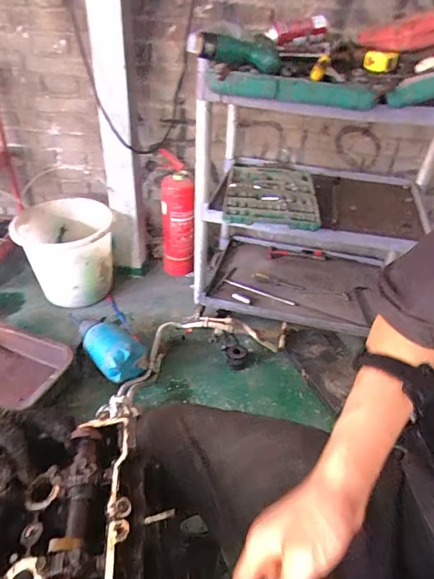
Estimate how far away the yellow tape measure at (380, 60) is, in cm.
94.1
